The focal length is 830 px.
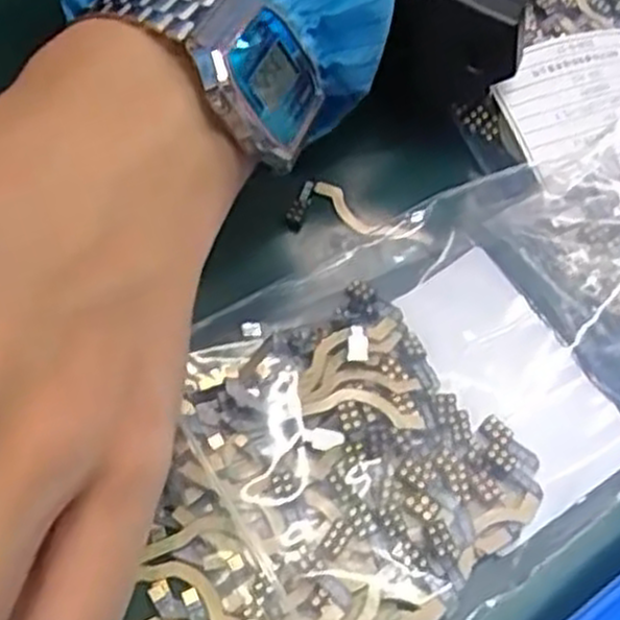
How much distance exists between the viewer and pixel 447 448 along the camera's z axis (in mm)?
209

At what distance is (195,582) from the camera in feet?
0.631

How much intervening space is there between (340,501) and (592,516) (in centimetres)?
5.9

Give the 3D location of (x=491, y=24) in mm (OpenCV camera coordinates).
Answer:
(49, -76, 221)

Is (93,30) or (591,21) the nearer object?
(93,30)

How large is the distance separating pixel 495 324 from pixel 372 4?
9.4 cm

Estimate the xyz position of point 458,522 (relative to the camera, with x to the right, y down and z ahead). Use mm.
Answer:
(35, 50, 198)

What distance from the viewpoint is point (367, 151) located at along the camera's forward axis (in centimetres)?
26.5

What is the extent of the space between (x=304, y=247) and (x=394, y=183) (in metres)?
0.042

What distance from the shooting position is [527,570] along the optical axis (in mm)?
195

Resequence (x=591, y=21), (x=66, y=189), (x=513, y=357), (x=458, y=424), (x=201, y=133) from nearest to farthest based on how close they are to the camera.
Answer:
1. (x=66, y=189)
2. (x=201, y=133)
3. (x=458, y=424)
4. (x=513, y=357)
5. (x=591, y=21)

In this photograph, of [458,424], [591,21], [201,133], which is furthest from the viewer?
[591,21]

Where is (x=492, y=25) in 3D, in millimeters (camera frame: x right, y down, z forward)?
(49, -76, 221)

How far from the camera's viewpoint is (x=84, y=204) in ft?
0.522

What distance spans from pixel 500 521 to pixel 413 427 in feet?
0.101

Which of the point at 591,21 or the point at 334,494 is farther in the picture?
the point at 591,21

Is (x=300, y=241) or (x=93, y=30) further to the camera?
(x=300, y=241)

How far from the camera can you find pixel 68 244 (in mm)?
154

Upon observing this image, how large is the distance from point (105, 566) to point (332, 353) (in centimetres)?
8.3

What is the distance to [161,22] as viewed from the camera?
0.188m

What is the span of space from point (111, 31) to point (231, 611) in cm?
13.3

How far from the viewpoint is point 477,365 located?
24.4 cm

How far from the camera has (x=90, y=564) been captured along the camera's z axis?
0.502 ft
